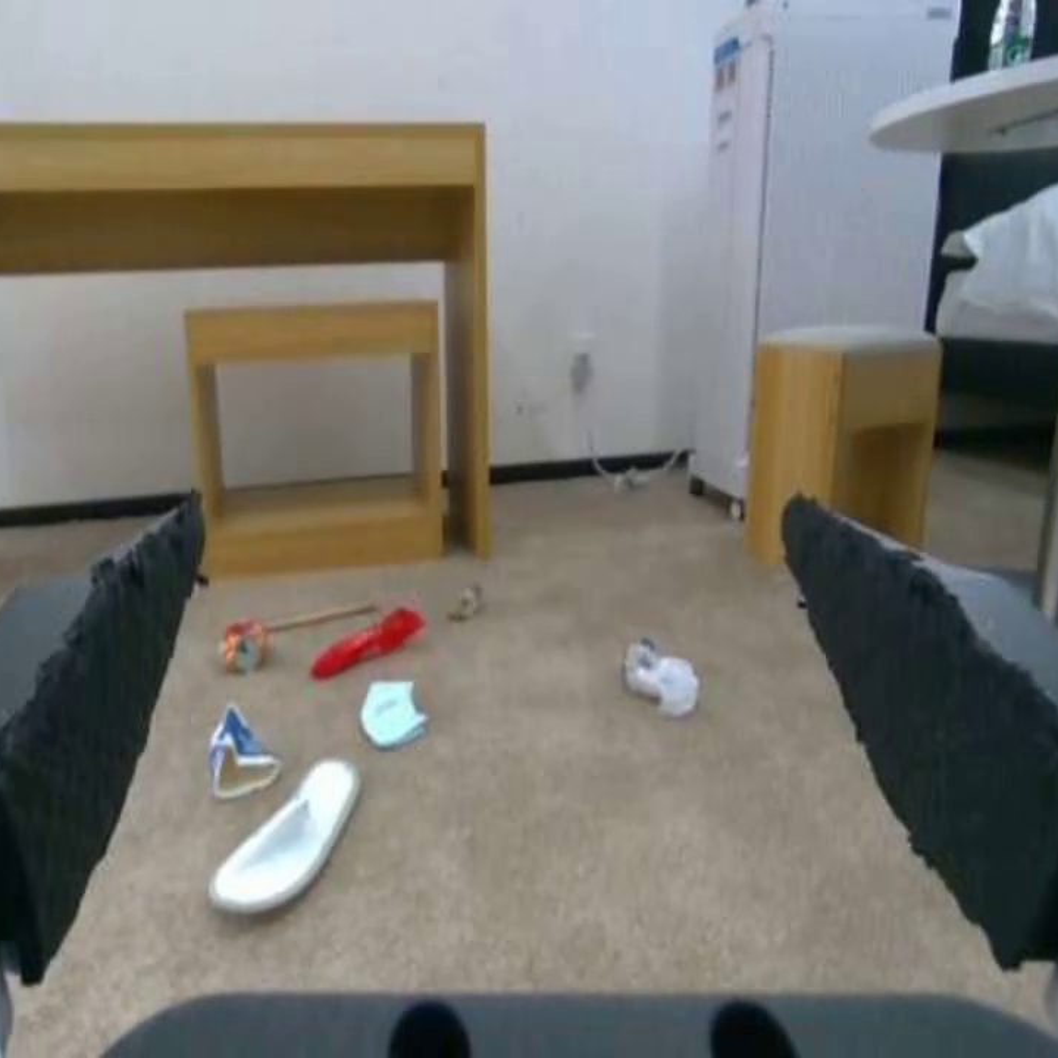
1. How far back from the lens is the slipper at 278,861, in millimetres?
Roughly 810mm.
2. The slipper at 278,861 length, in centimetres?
Roughly 23.0cm.
